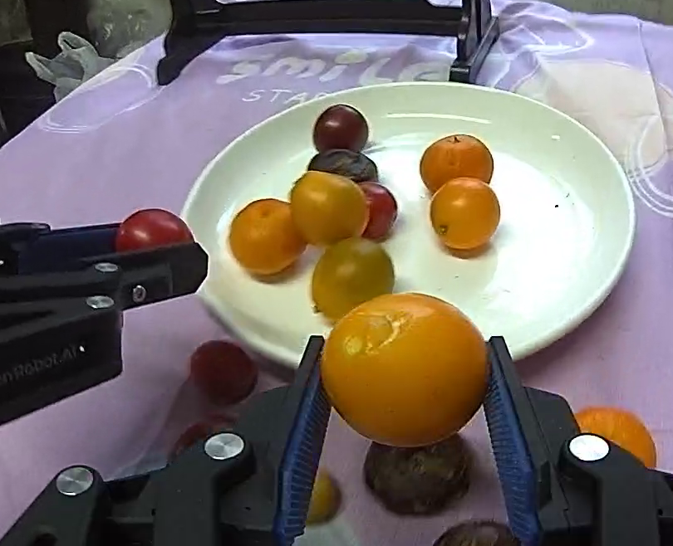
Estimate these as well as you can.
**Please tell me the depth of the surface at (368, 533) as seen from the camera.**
18.5 centimeters

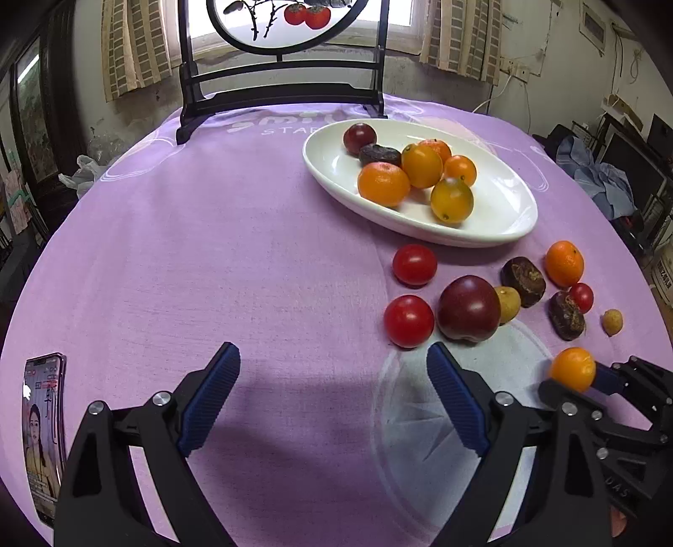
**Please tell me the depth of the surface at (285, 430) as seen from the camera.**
11.5 centimeters

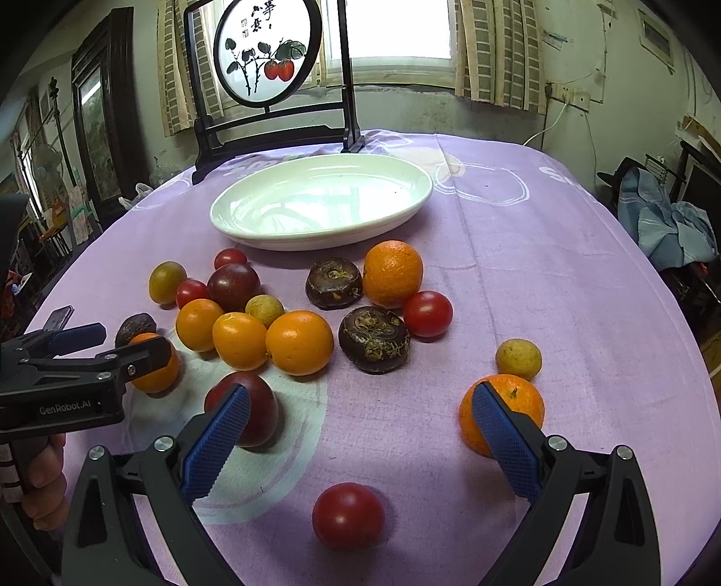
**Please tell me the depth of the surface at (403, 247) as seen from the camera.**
17.9 centimeters

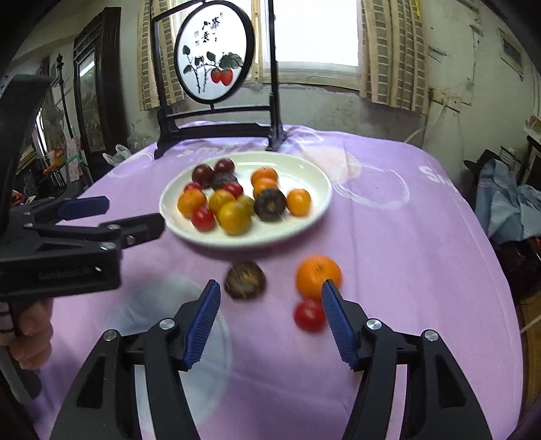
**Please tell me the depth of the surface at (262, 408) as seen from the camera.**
12.0 centimeters

